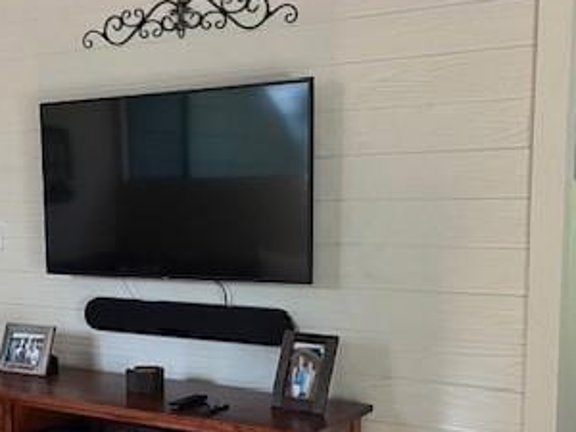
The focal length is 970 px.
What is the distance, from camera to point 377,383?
118 inches

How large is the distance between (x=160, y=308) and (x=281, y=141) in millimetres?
741

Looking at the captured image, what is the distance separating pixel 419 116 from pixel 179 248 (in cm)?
89

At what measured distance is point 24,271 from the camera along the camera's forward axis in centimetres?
365

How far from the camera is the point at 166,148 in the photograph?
3214 millimetres

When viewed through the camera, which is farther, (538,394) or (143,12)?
(143,12)

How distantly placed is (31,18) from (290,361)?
1.66 metres

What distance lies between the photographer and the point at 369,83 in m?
2.98

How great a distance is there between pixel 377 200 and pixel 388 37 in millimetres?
476

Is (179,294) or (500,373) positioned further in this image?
(179,294)

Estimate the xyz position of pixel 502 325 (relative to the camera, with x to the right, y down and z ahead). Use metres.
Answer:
(0.60, 0.31, 2.81)

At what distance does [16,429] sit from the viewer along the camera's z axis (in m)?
3.18

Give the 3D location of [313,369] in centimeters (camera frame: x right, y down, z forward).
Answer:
(8, 45, 286)

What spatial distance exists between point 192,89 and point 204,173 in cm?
29

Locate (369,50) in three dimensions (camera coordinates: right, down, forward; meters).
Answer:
(0.24, -0.48, 2.98)

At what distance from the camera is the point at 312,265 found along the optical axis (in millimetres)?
3040

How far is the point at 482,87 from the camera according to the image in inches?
111

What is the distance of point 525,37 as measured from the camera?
9.08ft

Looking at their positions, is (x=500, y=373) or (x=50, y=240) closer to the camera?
(x=500, y=373)

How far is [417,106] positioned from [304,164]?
1.20 ft

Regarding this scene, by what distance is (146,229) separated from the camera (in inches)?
129
